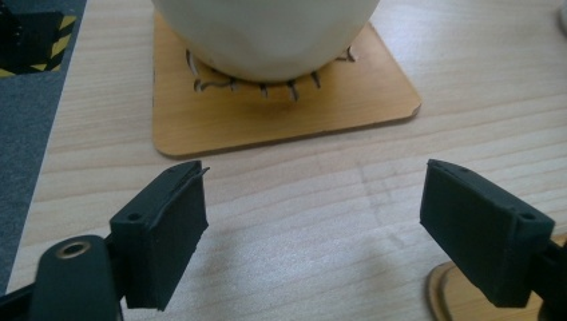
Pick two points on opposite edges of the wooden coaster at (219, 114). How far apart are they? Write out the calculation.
True size ≈ 14.5 cm
Edges: (154, 86), (415, 90)
Apparent size = √((415 - 154)² + (90 - 86)²) = 261 px
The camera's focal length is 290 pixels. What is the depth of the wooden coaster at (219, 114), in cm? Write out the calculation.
Distance from the camera = focal length · true size / apparent size = 290 · 14.5 / 261 = 16.1 cm
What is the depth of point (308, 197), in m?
0.130
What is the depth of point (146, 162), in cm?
13.7
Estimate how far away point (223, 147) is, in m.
0.140
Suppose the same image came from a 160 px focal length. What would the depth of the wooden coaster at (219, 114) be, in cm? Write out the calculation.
Distance from the camera = focal length · true size / apparent size = 160 · 14.5 / 261 = 8.9 cm
